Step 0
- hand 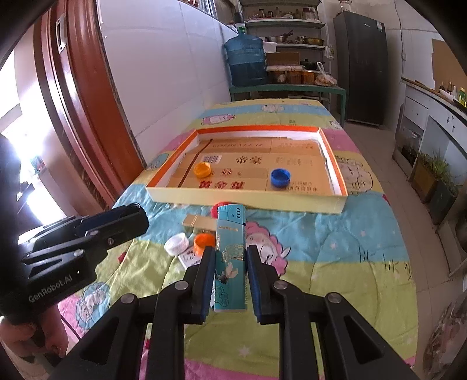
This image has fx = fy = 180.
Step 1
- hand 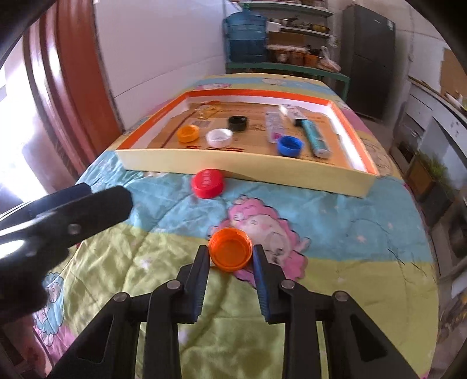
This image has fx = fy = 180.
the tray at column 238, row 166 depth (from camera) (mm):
168
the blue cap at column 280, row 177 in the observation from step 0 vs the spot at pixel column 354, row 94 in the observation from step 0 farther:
spot at pixel column 354, row 94 in the observation from step 0
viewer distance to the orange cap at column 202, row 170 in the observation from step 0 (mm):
316
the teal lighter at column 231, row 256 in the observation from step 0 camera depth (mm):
117
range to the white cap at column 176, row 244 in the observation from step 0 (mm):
206
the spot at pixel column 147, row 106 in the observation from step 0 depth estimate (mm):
385
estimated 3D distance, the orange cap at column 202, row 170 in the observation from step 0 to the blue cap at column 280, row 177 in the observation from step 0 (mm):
136
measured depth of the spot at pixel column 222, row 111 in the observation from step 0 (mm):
636
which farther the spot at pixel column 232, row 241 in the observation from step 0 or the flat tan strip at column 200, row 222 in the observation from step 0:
flat tan strip at column 200, row 222 in the observation from step 0
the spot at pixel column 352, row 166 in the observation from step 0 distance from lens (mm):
279
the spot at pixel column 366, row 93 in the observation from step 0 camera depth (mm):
1353
